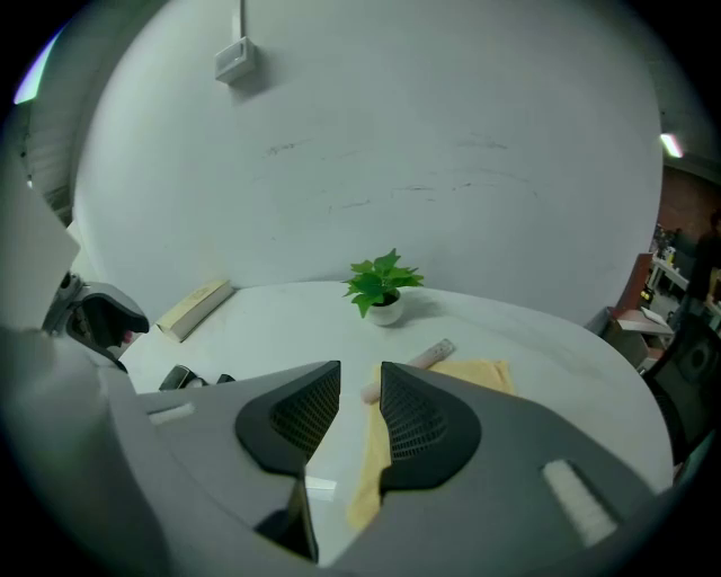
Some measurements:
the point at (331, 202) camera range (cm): 33.6
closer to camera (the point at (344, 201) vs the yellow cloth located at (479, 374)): yellow cloth located at (479, 374)
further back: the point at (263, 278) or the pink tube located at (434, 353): point at (263, 278)
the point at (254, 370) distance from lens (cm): 21.3
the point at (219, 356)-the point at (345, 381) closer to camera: point at (345, 381)
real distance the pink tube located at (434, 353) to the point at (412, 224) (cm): 26.7
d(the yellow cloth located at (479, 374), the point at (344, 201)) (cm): 36.7
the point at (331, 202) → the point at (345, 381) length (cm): 32.8
